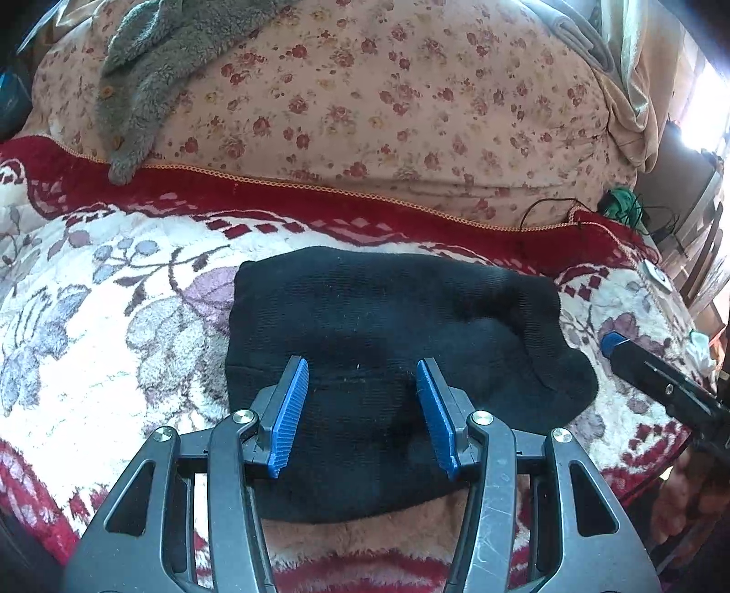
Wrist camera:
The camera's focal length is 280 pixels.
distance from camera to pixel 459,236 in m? 0.407 m
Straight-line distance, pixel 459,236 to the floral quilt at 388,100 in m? 0.243 m
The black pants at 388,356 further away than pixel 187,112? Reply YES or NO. NO
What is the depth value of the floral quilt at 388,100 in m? 0.356 m
